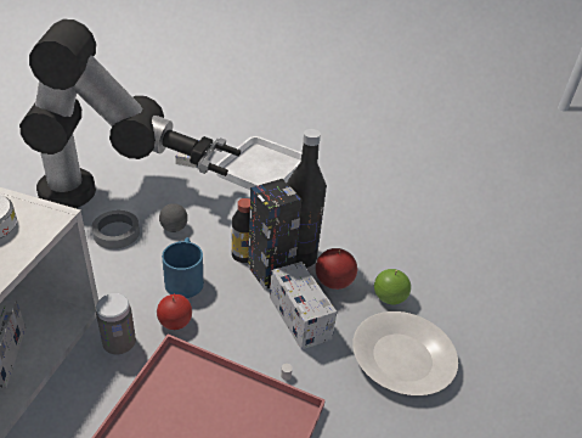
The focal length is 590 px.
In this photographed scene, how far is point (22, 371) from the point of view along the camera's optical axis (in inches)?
37.85

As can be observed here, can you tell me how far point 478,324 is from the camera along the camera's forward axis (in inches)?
45.18

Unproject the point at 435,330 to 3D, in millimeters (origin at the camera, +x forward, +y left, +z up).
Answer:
(1102, -258, -201)

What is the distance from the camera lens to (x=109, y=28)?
2117mm

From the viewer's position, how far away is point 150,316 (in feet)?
3.59

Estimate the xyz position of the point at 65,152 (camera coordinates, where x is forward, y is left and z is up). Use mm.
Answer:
(1249, 497, 146)

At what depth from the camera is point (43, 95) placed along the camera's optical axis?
3.780 ft

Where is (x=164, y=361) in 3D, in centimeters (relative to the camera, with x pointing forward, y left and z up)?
(101.6, 22.2, -25.0)

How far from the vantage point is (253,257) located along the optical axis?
3.845 feet

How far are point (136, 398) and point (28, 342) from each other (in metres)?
0.23

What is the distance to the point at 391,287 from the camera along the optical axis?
44.38 inches

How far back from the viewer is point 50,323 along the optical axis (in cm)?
104.5

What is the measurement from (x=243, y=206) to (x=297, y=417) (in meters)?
0.41

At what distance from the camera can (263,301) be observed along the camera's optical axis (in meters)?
1.15
